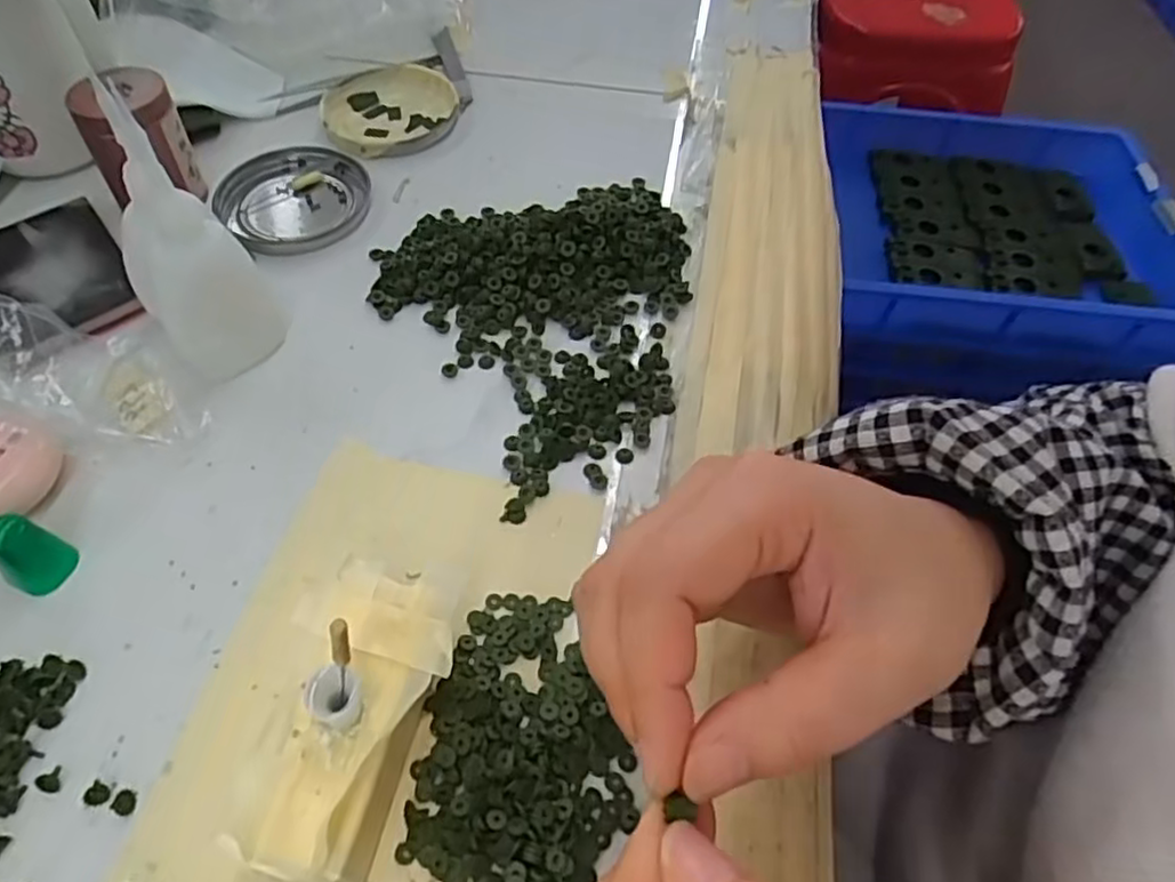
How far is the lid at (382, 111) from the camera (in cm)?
44.8
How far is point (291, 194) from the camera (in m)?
0.400
